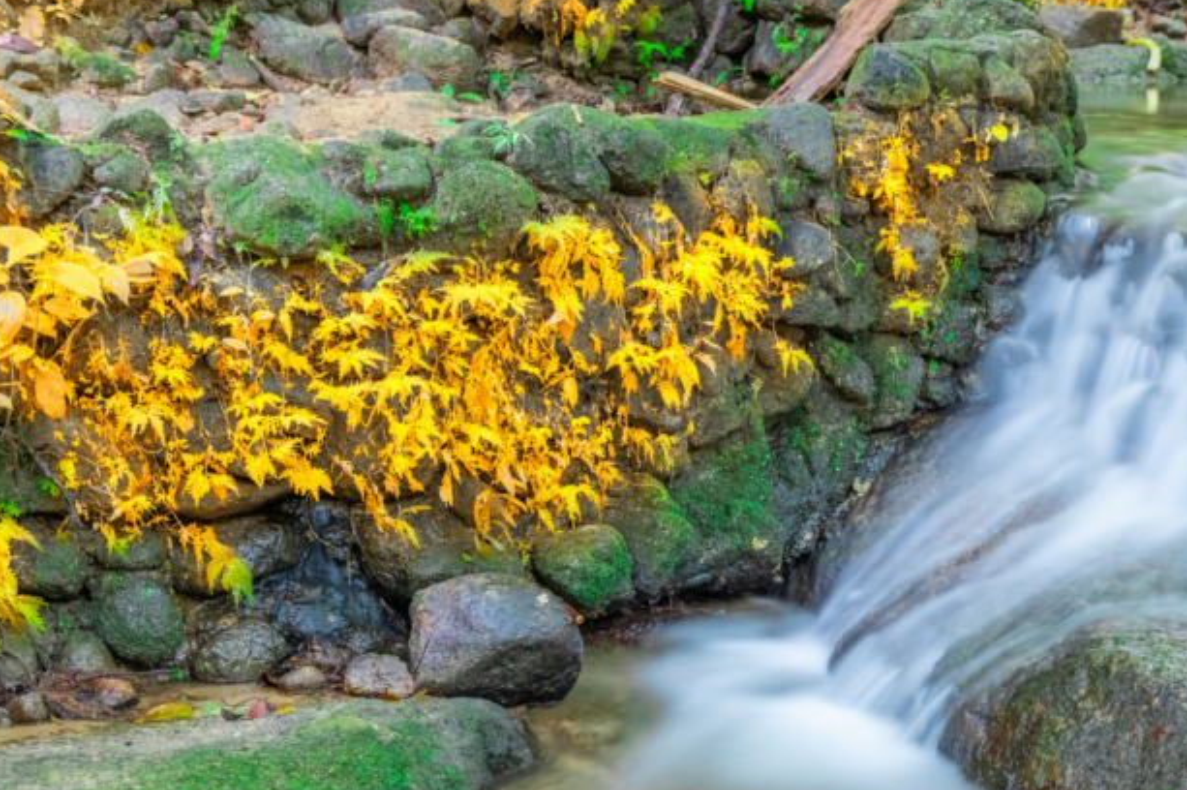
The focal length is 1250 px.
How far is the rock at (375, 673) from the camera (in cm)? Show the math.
Edges: (344, 674), (416, 682)
True span ≈ 25.9 cm
Span in pixels = √((416 - 344)² + (682 - 674)²) = 72 px
Depth = focal length × true span / span in pixels = 1250 × 25.9 / 72 = 449.7 cm
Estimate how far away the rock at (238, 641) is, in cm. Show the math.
Edges: (190, 646), (288, 646)
True span ≈ 35.4 cm
Span in pixels = 288 - 190 = 98 px
Depth = focal length × true span / span in pixels = 1250 × 35.4 / 98 = 451.5 cm
